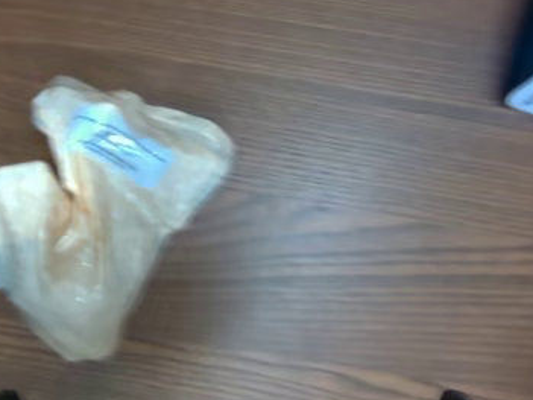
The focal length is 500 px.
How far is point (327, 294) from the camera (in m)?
0.381
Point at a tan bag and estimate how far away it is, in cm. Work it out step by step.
Location: (70, 239)
Edge pixels: (12, 302), (140, 99)
Apparent size = sqrt((140 - 12)**2 + (302 - 99)**2) = 240 px
Physical size ~ 16.2 cm
Depth = focal length * physical size / apparent size = 500 * 16.2 / 240 = 33.8 cm
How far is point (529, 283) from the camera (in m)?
0.386
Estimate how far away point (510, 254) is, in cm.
38.5
